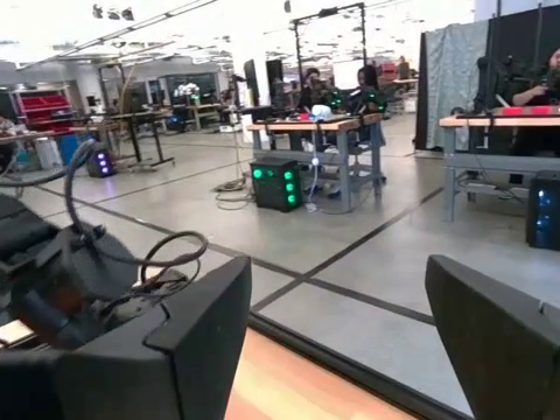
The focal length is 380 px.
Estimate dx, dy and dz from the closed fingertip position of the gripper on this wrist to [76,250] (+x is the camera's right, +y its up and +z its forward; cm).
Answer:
(-19.5, -1.7, 23.4)

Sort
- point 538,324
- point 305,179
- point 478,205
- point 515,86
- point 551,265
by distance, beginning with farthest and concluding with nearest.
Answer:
point 305,179 > point 478,205 > point 515,86 > point 551,265 > point 538,324

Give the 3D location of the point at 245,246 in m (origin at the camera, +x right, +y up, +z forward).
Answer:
(-0.272, -0.297, 3.104)

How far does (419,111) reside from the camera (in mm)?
5402

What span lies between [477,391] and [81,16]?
6.608 metres

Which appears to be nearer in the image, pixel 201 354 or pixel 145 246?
pixel 201 354

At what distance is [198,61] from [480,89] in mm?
4387

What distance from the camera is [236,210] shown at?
396.2cm

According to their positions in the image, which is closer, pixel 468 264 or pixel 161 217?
pixel 468 264

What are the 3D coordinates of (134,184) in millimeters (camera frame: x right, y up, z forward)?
(-2044, 356, 5515)

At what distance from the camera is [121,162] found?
618.7 centimetres

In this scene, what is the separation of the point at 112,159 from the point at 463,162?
5.132 metres

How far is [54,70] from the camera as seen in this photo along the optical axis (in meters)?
5.682

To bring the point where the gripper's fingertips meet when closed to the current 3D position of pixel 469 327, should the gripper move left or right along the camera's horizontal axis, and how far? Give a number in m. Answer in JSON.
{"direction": "right", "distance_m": 0.023}

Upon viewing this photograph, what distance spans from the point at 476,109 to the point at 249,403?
3.058m

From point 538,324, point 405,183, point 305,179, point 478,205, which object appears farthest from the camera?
point 405,183

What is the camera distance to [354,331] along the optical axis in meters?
1.889

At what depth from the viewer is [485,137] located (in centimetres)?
269.3

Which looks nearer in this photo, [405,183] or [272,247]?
[272,247]

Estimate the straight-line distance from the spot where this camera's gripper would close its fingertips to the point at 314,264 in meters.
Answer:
2.583

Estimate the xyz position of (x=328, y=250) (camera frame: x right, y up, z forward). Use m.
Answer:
(0.368, -0.301, 2.832)

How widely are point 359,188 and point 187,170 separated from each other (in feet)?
9.637

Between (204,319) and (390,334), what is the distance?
76.66 inches

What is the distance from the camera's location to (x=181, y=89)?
5.906m

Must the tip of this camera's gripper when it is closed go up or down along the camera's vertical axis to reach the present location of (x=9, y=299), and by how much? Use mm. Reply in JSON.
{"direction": "down", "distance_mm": 65}

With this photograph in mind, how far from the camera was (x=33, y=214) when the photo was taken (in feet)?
1.343

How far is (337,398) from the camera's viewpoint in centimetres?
45.3
